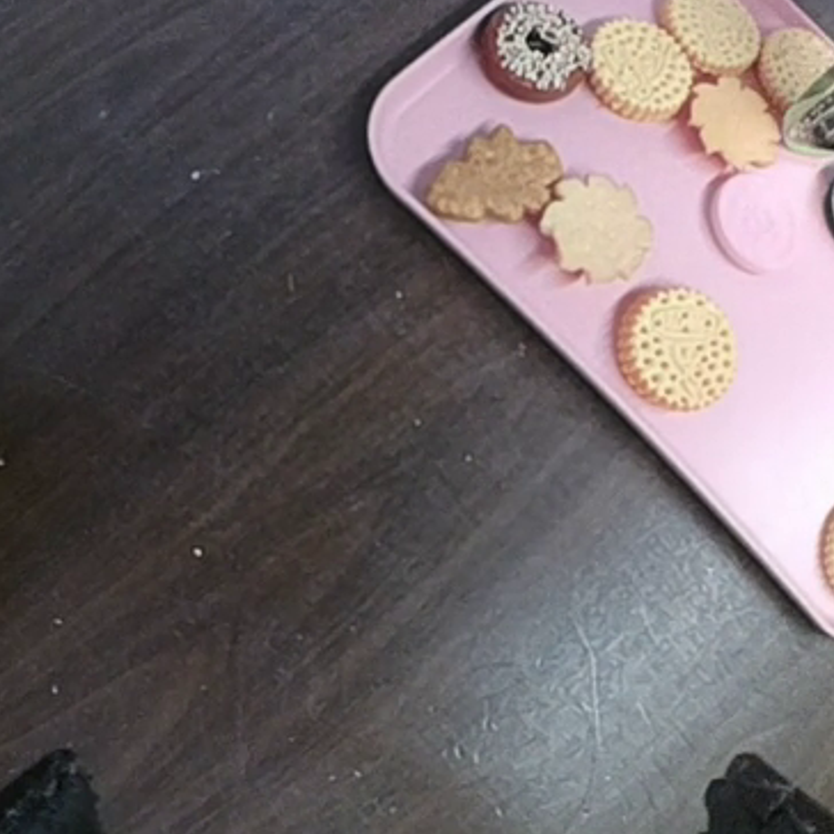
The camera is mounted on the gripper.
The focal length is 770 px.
- Which way should someone move the pink tray at (825, 418) so it appears centred left-to-right in the photo, with the camera unchanged?
- Left.
- Does 43 centimetres of forward motion overshoot the pink tray at (825, 418), in terms of where the gripper's fingertips end up? True or false?
- True.
